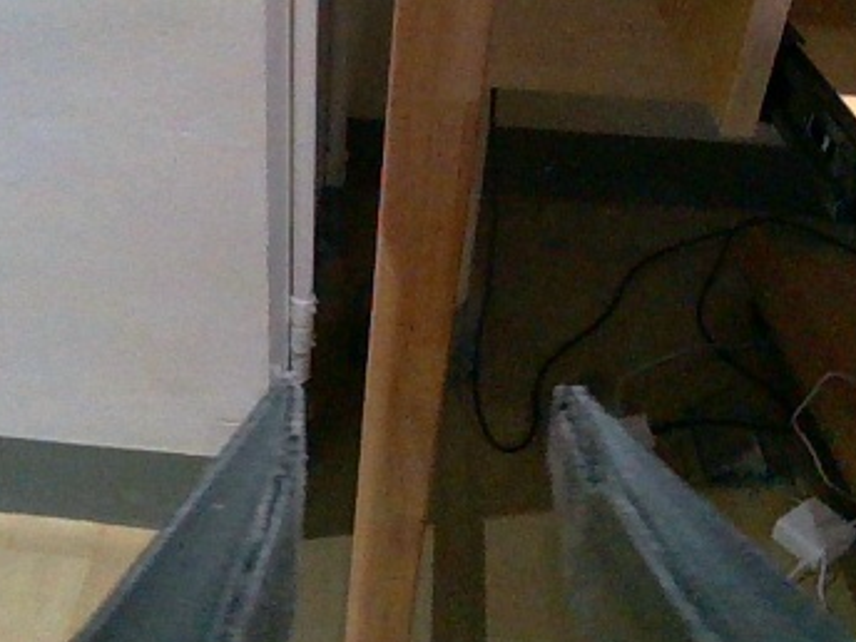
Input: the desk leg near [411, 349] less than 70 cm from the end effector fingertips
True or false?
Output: True.
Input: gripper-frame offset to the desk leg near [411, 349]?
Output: 2.8 cm to the right; 22.3 cm down; 29.8 cm forward.
